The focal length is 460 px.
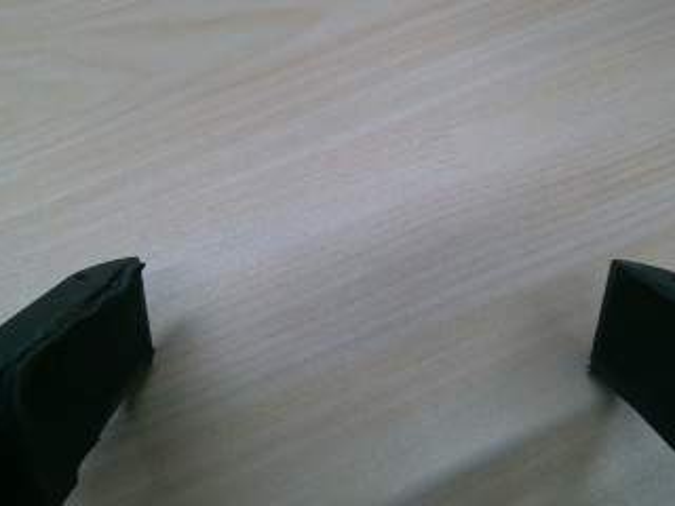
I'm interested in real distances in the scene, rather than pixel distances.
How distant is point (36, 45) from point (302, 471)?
14.2 centimetres

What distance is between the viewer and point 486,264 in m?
0.11

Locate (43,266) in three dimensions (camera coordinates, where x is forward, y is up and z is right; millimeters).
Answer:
(104, -3, -68)

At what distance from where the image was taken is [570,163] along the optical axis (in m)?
0.12

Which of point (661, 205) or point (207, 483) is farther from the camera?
point (661, 205)

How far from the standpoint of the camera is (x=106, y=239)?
0.353 feet

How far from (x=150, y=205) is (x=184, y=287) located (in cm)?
2.4

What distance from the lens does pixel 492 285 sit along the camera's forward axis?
0.10m

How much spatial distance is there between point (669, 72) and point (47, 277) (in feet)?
0.58

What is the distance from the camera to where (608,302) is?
0.08 m

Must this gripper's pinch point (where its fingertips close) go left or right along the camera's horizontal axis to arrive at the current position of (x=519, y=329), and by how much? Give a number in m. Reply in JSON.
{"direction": "right", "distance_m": 0.032}

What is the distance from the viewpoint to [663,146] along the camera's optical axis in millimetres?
123

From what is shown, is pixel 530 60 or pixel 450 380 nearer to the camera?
pixel 450 380

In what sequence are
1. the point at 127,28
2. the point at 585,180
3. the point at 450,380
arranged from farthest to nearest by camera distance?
1. the point at 127,28
2. the point at 585,180
3. the point at 450,380

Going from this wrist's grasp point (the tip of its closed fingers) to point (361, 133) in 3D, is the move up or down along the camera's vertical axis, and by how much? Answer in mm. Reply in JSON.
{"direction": "up", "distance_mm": 34}

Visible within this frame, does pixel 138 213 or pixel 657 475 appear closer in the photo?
pixel 657 475

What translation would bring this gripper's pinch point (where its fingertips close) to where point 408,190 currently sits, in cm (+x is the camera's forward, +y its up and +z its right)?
(0.3, 1.8, 1.0)

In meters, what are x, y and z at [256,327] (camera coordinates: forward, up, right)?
(0.099, -0.016, -0.018)

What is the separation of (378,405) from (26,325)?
2.49 inches

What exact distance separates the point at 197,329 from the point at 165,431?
0.83 inches

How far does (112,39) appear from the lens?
0.14 m

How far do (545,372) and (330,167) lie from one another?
69mm

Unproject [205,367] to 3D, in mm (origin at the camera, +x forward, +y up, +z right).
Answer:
(95, -24, -28)

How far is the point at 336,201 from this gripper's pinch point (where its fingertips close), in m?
0.02

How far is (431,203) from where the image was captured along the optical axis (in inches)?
4.48

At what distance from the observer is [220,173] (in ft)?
0.38

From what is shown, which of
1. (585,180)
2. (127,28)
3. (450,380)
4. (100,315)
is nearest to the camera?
(100,315)
